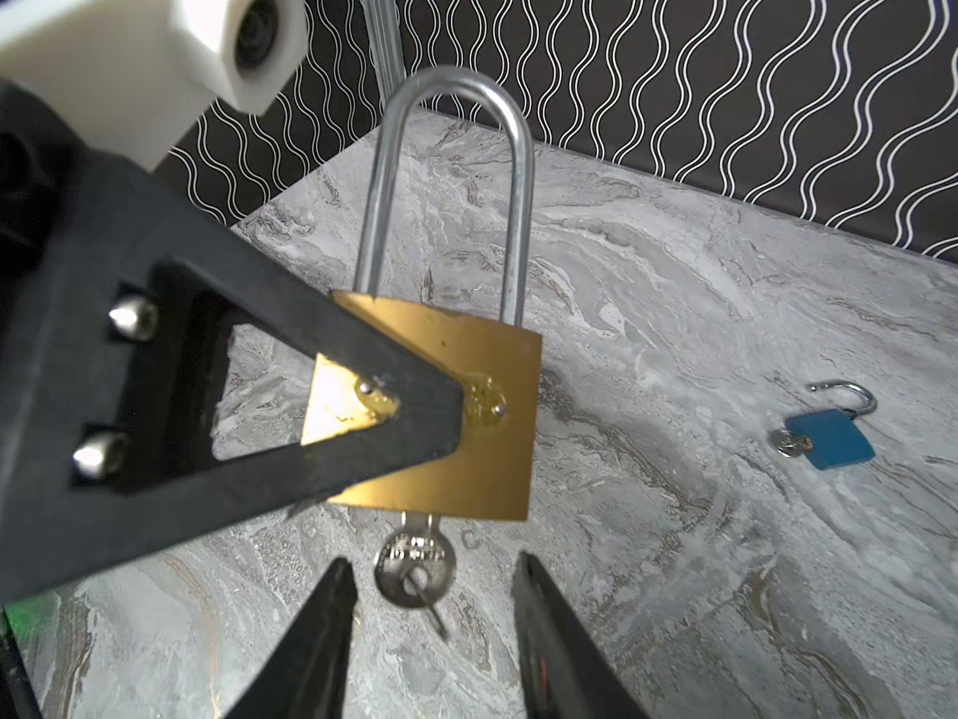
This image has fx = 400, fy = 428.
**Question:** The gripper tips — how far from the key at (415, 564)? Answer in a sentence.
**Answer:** From the end effector fingertips to the key at (415, 564) it is 0.005 meters.

